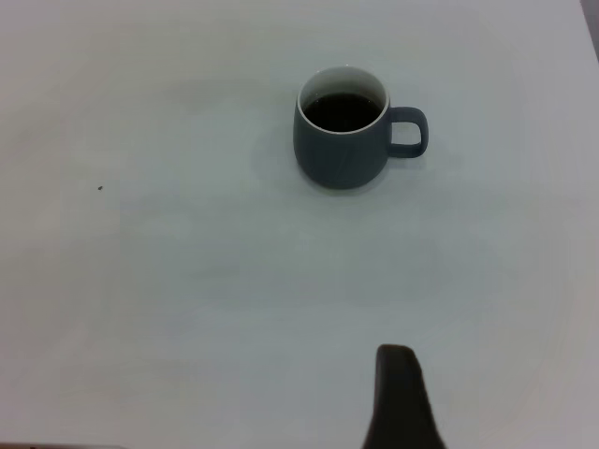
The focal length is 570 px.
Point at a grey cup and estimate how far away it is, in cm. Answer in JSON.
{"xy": [343, 140], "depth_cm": 48.9}
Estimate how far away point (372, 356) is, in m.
0.474
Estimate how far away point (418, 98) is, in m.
0.605
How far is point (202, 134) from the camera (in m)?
0.591
